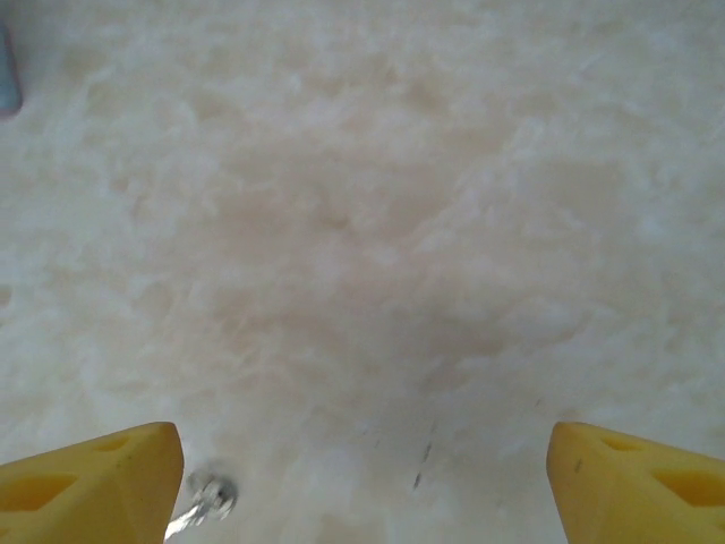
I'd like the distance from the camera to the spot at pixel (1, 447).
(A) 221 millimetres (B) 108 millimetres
A
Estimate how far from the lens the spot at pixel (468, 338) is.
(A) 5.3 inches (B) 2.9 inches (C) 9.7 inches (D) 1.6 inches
C
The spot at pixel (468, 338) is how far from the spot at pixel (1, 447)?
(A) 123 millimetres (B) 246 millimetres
B
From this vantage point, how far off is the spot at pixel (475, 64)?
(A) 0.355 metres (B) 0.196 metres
A
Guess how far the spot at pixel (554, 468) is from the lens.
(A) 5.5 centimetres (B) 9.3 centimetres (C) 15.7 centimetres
B
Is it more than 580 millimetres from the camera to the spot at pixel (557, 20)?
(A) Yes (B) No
B
